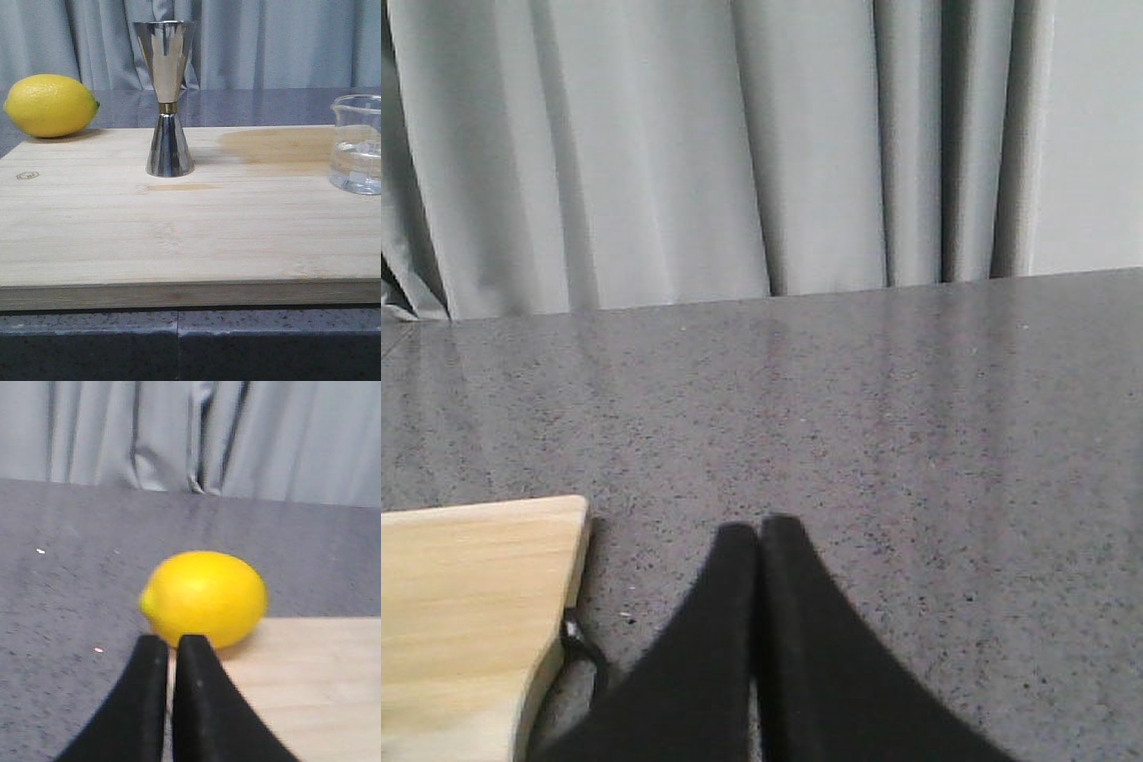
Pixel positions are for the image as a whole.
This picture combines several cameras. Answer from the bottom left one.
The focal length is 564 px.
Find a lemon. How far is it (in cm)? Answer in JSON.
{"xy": [203, 598], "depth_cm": 34.3}
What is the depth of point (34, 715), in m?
0.322
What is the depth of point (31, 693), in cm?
33.8
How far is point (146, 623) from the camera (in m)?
0.432
